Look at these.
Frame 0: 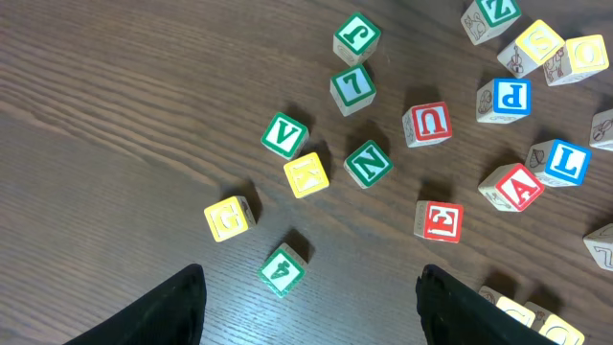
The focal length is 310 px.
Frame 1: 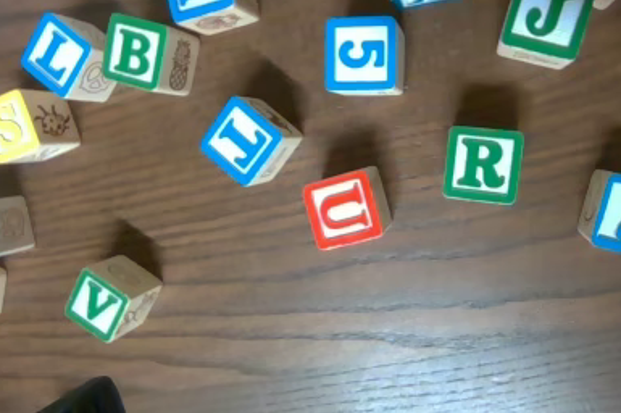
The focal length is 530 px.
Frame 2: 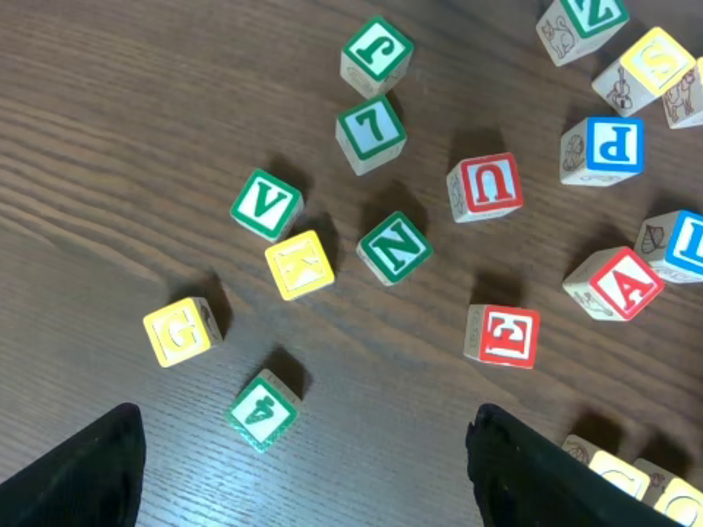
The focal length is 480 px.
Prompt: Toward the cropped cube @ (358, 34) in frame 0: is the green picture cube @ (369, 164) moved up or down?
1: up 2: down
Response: 1

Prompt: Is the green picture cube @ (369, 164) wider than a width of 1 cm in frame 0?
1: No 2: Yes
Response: 2

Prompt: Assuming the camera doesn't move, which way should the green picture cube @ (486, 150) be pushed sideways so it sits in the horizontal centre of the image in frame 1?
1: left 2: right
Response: 1

